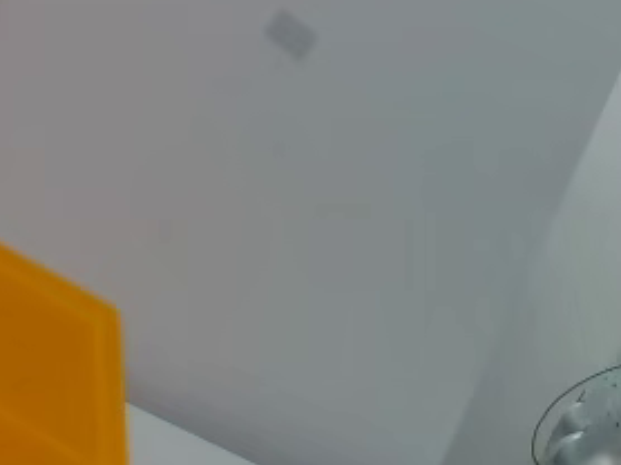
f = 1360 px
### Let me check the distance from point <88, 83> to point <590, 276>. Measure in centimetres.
around 168.3 cm

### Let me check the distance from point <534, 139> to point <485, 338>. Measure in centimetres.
around 13.2 cm

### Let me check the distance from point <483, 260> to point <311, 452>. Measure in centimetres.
around 17.2 cm

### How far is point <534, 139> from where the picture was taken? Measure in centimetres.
around 87.2 cm

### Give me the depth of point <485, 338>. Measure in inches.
around 34.8 in

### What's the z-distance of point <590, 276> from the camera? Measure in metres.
around 2.453 m

